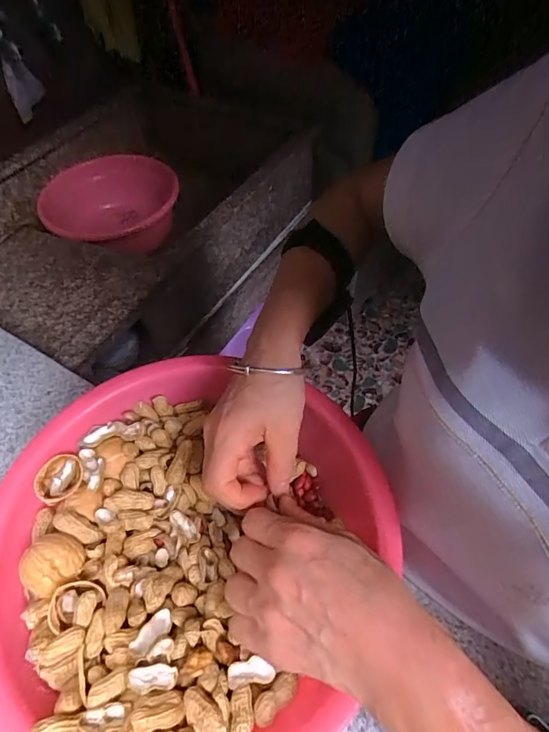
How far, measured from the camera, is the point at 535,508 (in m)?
0.187

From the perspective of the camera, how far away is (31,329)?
764 mm

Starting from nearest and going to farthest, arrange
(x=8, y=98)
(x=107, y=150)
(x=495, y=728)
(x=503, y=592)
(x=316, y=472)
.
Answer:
(x=495, y=728)
(x=503, y=592)
(x=316, y=472)
(x=8, y=98)
(x=107, y=150)

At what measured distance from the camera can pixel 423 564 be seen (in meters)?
0.316

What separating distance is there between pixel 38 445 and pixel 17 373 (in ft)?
0.573

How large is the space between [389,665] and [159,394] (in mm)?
243

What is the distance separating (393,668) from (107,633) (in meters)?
0.164

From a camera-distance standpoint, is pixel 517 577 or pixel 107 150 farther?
pixel 107 150

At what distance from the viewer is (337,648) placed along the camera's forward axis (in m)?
0.206

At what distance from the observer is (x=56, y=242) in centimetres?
95.3

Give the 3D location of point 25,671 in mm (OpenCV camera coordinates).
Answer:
(-145, 177, 242)

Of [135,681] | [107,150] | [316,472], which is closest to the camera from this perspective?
[135,681]

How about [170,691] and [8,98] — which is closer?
[170,691]

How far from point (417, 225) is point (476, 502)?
0.639ft

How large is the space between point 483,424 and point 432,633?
0.345 feet

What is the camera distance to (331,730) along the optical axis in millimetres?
211

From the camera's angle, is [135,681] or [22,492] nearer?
[135,681]

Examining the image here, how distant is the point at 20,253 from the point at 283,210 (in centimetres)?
65.8

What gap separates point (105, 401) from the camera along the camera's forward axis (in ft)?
1.090

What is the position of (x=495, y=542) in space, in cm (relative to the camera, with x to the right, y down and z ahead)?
(10.7, 8.5, 20.1)

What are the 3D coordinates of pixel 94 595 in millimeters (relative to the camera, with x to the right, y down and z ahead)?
(-111, 142, 257)

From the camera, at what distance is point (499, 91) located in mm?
266

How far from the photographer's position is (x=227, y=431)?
0.262m
